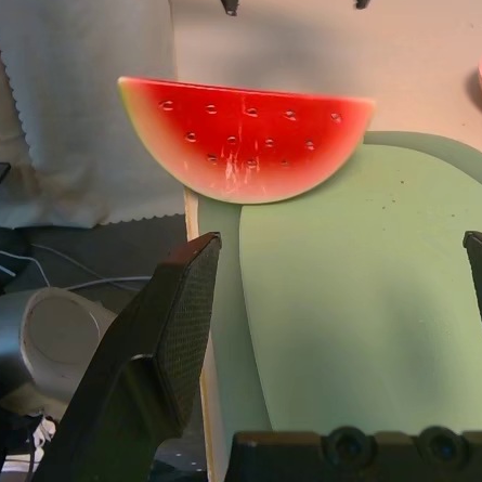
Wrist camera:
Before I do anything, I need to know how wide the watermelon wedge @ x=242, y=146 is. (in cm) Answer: 6.5 cm
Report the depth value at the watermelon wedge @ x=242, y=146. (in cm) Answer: 25.2 cm
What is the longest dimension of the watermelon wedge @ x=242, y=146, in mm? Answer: 122 mm
